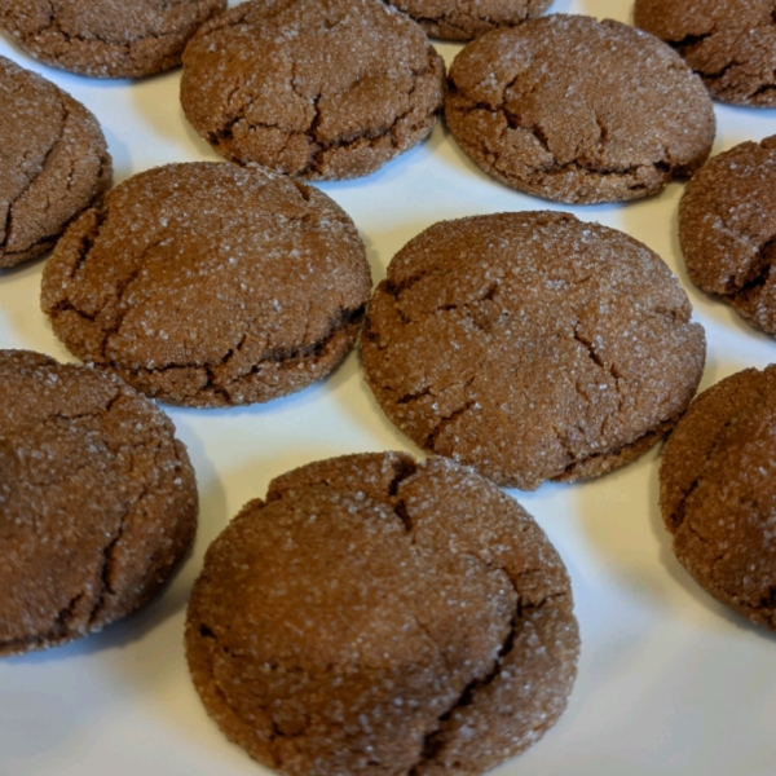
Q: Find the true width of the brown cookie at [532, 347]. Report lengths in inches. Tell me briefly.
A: Probably around 2.7 inches.
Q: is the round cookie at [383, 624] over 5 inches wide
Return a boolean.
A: False
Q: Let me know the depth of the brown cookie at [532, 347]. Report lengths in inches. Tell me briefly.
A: 9.5 inches or so.
